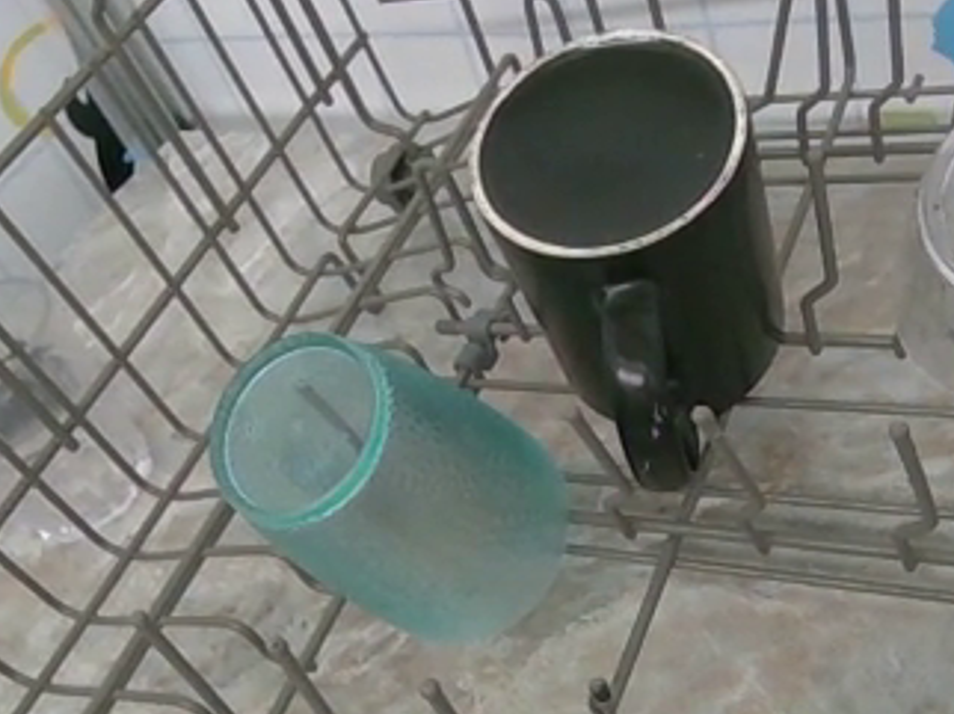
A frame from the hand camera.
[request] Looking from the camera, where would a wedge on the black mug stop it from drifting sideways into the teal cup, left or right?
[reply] left
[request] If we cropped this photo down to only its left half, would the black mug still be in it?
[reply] no
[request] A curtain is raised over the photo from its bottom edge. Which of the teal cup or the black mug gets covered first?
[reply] the teal cup
